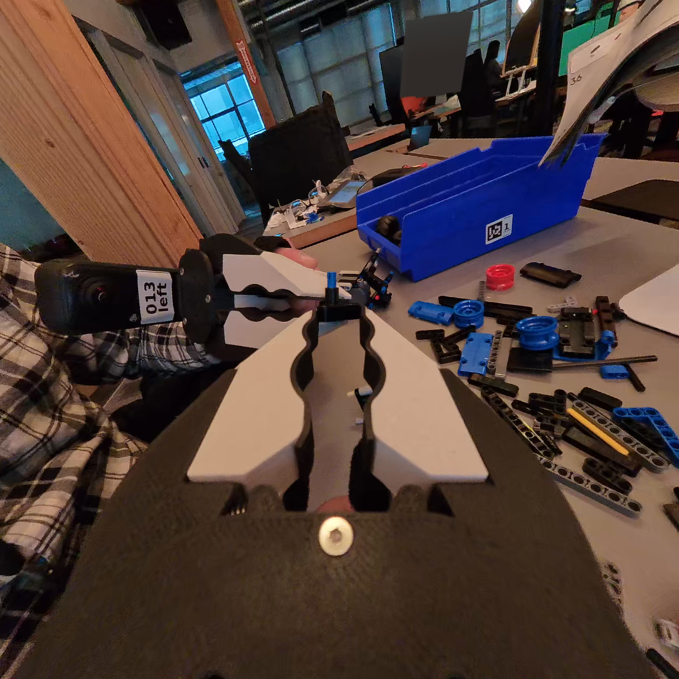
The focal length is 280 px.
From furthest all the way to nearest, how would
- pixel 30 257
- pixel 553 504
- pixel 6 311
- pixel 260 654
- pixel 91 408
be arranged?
pixel 30 257, pixel 91 408, pixel 6 311, pixel 553 504, pixel 260 654

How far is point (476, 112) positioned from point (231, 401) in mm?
2913

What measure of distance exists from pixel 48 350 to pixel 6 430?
3.49 inches

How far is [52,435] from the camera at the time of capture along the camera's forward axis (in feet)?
0.779

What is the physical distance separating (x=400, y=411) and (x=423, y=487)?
20mm

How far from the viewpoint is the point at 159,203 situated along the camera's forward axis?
598 mm

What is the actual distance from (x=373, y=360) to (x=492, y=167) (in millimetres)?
621

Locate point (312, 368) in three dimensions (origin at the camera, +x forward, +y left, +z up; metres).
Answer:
(0.110, 0.010, -0.011)

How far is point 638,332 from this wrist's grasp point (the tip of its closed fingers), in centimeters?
27.3

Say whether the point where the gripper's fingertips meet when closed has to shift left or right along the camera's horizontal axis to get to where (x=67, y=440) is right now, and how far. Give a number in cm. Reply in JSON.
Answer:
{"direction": "left", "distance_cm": 24.0}

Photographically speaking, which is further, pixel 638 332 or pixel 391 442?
pixel 638 332

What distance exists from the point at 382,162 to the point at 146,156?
95.3cm

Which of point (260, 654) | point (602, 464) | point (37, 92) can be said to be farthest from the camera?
point (37, 92)

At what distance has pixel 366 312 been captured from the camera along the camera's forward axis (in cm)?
12.8

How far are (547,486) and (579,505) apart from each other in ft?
0.526

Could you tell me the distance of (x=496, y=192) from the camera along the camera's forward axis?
1.198 ft

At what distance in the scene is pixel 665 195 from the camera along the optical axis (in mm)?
396

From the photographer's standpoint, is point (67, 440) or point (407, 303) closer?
point (67, 440)

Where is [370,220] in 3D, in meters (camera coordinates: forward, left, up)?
(0.544, -0.059, 0.228)

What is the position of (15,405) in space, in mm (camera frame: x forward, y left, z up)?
(216, 246, -50)

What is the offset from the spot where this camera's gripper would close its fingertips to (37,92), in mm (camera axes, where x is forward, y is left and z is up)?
(290, 470, 370)

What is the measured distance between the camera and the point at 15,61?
16.61 inches

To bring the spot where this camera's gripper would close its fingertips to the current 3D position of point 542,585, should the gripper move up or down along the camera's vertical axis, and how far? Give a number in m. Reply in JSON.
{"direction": "down", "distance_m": 0.053}

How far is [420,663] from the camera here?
3.7cm

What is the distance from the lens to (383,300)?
0.384 meters

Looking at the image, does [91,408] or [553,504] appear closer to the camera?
[553,504]

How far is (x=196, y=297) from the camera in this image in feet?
0.723
